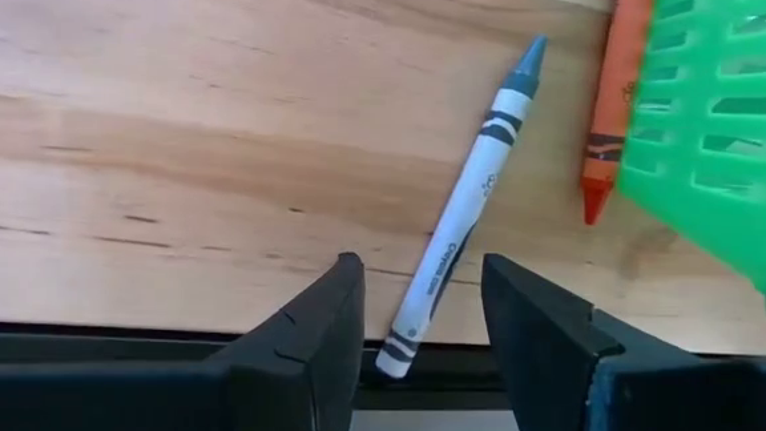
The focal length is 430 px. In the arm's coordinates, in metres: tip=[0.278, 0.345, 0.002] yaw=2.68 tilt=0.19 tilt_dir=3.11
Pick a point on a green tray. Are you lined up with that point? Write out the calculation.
Green tray: at (733, 131)
Where the gripper would land: (427, 268)
Error right in the picture ≈ 0.049 m
Error up in the picture ≈ 0.038 m
Picture right, in the arm's axes = (cos(yaw), sin(yaw)) = (cos(2.68), sin(2.68)) = (-0.895, 0.445)
Picture up, in the arm's axes = (-sin(yaw), cos(yaw)) = (-0.445, -0.895)
Move = error right · picture right + error up · picture up = 0.049 · (-0.895, 0.445) + 0.038 · (-0.445, -0.895) = (-0.061, -0.012) m
Goal = tip + move = (0.278, 0.345) + (-0.061, -0.012) = (0.217, 0.333) m
Length of the move = √((-0.061)² + (-0.012)²) = 0.062 m
Lined up (within 0.02 m)? 0.062 ≥ 0.02, so no
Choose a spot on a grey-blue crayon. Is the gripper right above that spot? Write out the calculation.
Grey-blue crayon: at (467, 218)
Where the gripper would land: (427, 268)
Error right in the picture ≈ 0.009 m
Error up in the picture ≈ 0.013 m
Picture right, in the arm's axes = (cos(yaw), sin(yaw)) = (cos(2.68), sin(2.68)) = (-0.895, 0.445)
Picture up, in the arm's axes = (-sin(yaw), cos(yaw)) = (-0.445, -0.895)
Move = error right · picture right + error up · picture up = 0.009 · (-0.895, 0.445) + 0.013 · (-0.445, -0.895) = (-0.014, -0.008) m
Goal = tip + move = (0.278, 0.345) + (-0.014, -0.008) = (0.264, 0.337) m
Length of the move = √((-0.014)² + (-0.008)²) = 0.016 m
Lined up (within 0.02 m)? 0.016 < 0.02, so yes
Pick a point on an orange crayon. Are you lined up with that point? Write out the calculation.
Orange crayon: at (616, 80)
Where the gripper would land: (427, 268)
Error right in the picture ≈ 0.046 m
Error up in the picture ≈ 0.046 m
Picture right, in the arm's axes = (cos(yaw), sin(yaw)) = (cos(2.68), sin(2.68)) = (-0.895, 0.445)
Picture up, in the arm's axes = (-sin(yaw), cos(yaw)) = (-0.445, -0.895)
Move = error right · picture right + error up · picture up = 0.046 · (-0.895, 0.445) + 0.046 · (-0.445, -0.895) = (-0.062, -0.021) m
Goal = tip + move = (0.278, 0.345) + (-0.062, -0.021) = (0.216, 0.324) m
Length of the move = √((-0.062)² + (-0.021)²) = 0.065 m
Lined up (within 0.02 m)? 0.065 ≥ 0.02, so no
